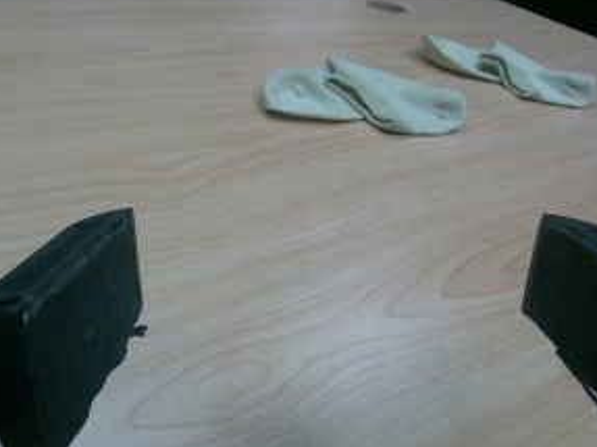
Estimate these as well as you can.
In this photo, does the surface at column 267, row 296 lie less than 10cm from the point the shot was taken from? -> no
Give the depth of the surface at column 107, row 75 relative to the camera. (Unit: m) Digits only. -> 0.301
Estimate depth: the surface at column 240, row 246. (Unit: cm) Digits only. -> 19.2
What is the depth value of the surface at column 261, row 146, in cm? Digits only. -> 25.7
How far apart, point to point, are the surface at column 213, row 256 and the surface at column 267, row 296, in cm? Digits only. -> 3.0
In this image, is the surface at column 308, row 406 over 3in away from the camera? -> yes
